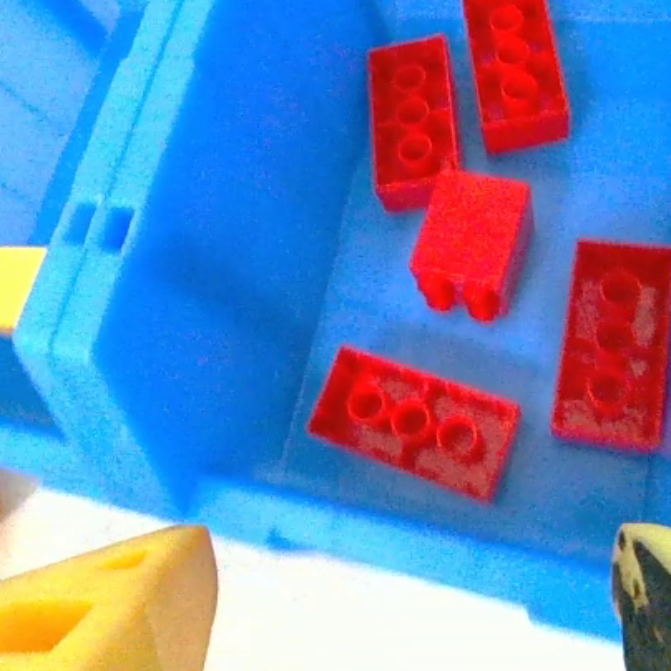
Q: how far left-right is the red lego near (522, 102) relative to the hand
A: About 0.041 m to the right.
Q: How far forward must the end effector still travel before its fingertips draw level with the red lego near (522, 102)?
A: Approx. 0.179 m.
Q: Measure how far the red lego near (522, 102) sits above or below the gripper's centerline in the wrist view.
A: You need 0.037 m up.
